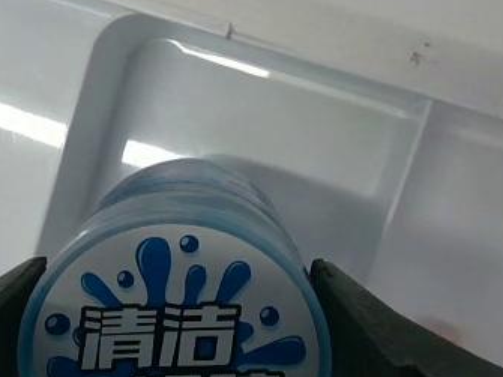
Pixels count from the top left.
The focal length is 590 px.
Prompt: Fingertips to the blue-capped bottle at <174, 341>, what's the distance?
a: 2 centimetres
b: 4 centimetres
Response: b

